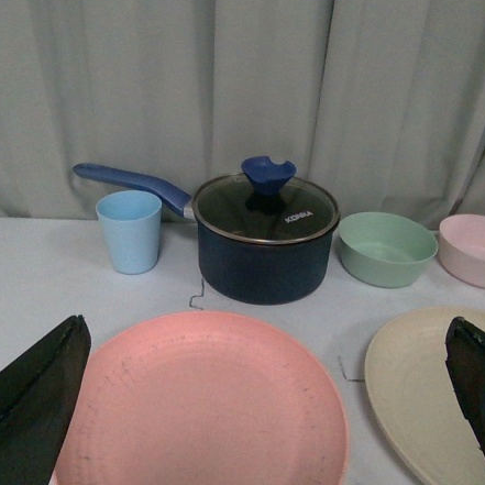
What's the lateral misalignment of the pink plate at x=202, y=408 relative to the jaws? Left by 2.2 cm
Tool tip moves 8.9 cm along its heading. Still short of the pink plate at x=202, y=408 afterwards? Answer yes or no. Yes
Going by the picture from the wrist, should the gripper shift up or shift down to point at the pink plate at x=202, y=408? Down
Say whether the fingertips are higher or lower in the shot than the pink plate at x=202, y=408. Higher
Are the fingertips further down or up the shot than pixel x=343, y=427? Up
